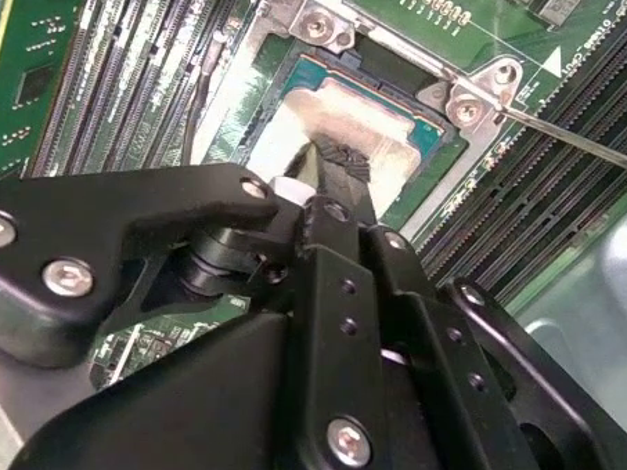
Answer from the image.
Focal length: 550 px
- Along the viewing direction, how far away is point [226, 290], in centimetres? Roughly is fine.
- Approximately 11 centimetres.
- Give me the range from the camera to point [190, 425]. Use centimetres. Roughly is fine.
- 6 centimetres or so.
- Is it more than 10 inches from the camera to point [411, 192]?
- no
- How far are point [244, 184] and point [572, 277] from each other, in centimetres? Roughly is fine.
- It's about 13 centimetres.
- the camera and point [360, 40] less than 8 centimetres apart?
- no
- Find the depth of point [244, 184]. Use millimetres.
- 113 millimetres.
